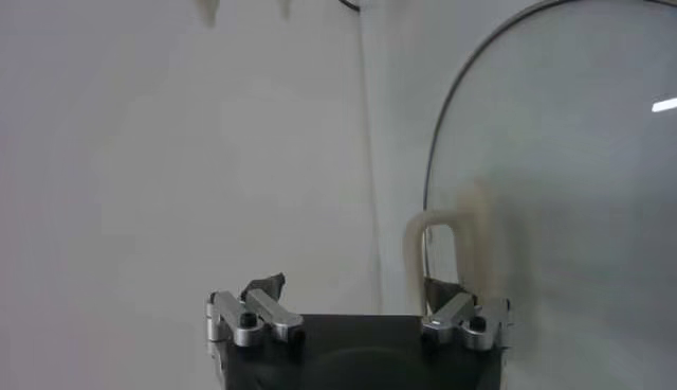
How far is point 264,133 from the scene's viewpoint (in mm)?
562

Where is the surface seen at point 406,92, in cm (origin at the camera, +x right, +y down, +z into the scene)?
(7.3, -11.3, 38.0)

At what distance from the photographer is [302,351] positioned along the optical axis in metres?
0.149

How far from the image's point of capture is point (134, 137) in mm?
547

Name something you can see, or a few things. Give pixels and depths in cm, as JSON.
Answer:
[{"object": "cream handle", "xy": [443, 247], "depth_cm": 30.6}]

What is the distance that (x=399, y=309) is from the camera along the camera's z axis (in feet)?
1.559

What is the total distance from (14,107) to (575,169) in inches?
29.03

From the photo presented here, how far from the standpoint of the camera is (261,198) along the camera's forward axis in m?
0.561

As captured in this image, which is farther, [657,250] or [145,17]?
[145,17]

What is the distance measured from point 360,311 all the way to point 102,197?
1.474ft

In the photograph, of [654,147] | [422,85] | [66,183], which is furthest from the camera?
[66,183]

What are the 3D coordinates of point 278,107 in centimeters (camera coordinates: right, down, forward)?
(-10.0, -14.4, 56.4)

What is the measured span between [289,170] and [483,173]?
0.374m

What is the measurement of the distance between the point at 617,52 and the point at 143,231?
600mm

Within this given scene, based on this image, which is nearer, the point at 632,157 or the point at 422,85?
the point at 632,157

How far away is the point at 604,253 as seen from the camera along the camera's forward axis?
15.2 cm

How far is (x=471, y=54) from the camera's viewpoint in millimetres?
243

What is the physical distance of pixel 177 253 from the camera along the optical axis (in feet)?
1.809
